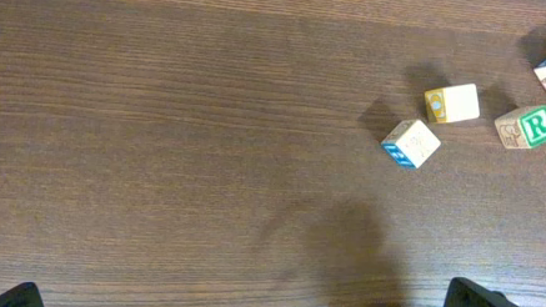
which is nearer, point x=96, y=250 or point x=506, y=170
Point x=96, y=250.
Can you estimate how far point x=294, y=237 is from point x=96, y=250?
17.5 centimetres.
Estimate depth: point x=269, y=82.
36.6 centimetres.
From the camera, how far is point x=430, y=179?
39.2 centimetres.
How far into the scene is point x=294, y=237, counting from the camera?
37.1 centimetres.
Estimate the camera's range to point x=116, y=226.
34.4 centimetres.
Could you estimate how far point x=155, y=63 is from the camera?
35.0 centimetres.
